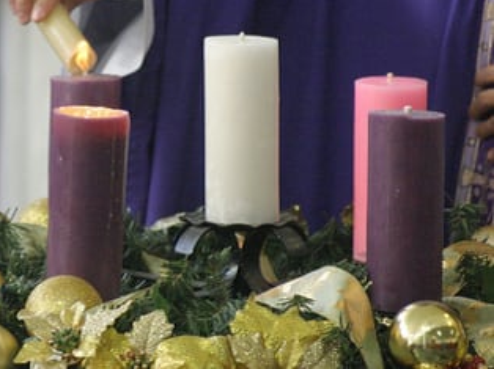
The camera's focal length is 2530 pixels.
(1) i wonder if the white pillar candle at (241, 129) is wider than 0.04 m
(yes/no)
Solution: yes
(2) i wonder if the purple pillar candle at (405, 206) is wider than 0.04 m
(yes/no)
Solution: yes
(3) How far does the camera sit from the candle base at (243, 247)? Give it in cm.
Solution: 254.5 cm
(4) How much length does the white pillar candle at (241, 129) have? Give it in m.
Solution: 0.187 m
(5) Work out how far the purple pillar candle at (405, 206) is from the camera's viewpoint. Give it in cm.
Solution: 238.5 cm
